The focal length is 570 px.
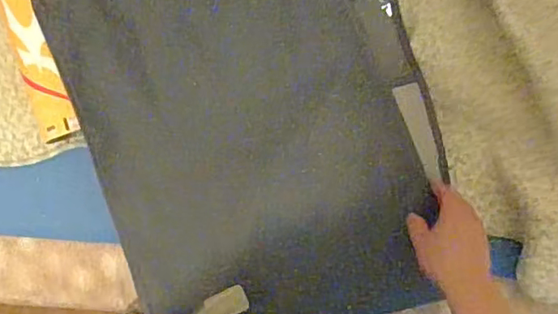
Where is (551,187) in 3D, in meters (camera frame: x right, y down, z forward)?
(0.289, 0.031, 0.614)

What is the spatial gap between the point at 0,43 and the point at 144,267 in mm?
342

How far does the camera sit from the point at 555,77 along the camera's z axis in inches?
22.94

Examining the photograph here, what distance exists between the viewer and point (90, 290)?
0.724 metres

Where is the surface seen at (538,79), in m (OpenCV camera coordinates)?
(0.270, -0.082, 0.594)

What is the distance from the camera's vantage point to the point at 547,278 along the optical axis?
61.3 centimetres

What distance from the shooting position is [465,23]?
2.065 feet

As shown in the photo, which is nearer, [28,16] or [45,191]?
[28,16]

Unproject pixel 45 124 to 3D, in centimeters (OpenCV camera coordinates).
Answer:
(-26.9, -3.8, 63.8)

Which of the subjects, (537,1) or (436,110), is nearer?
(537,1)

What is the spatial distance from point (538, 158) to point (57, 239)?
1.885 ft

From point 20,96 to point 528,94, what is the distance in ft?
1.988

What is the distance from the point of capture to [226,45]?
0.673 meters

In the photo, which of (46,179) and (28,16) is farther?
(46,179)

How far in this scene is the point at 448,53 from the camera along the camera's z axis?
2.120 ft

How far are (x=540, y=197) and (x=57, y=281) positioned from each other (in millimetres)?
588

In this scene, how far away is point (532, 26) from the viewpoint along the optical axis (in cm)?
59.3

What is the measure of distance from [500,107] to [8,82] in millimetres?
598

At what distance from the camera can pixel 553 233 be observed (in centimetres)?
60.3

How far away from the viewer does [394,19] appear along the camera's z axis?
0.639 metres

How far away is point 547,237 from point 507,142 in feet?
0.352
